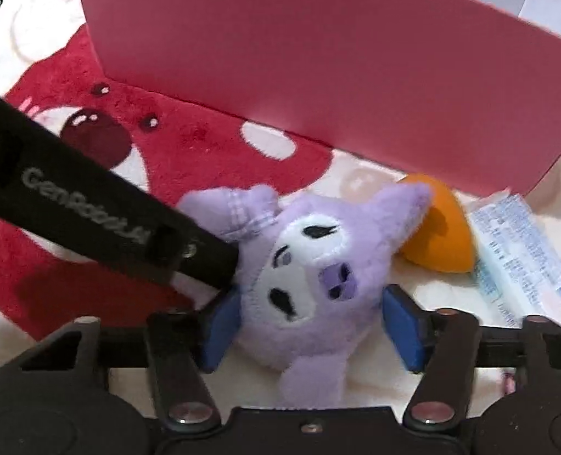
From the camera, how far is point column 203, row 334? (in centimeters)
approximately 10.3 centimeters
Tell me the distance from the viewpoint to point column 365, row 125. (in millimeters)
approximately 199 millimeters
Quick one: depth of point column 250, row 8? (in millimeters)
approximately 164 millimeters
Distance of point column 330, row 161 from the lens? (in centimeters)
approximately 21.5 centimeters
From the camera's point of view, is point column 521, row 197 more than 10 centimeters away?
yes
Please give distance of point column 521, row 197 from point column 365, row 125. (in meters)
approximately 0.095 meters
